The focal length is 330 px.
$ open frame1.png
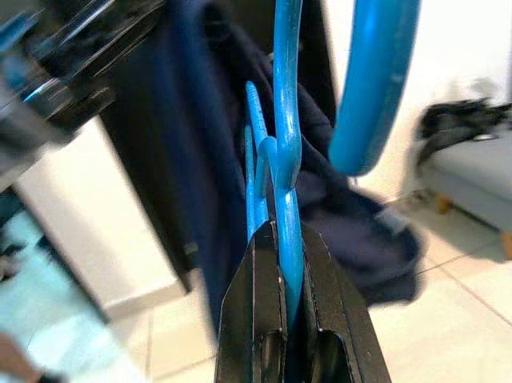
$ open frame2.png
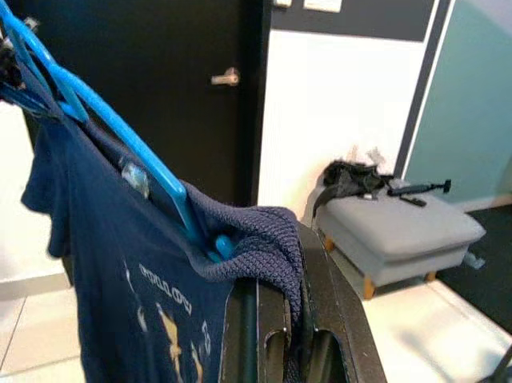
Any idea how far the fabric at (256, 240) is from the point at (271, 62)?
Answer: roughly 1.214 metres
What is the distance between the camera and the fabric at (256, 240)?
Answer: roughly 0.079 metres
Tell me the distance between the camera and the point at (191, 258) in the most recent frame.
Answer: roughly 0.091 metres
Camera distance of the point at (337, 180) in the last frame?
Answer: roughly 1.365 metres
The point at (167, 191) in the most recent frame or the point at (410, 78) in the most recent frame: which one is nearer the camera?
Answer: the point at (167, 191) in the most recent frame
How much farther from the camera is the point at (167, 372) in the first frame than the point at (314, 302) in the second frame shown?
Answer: 0.933 metres
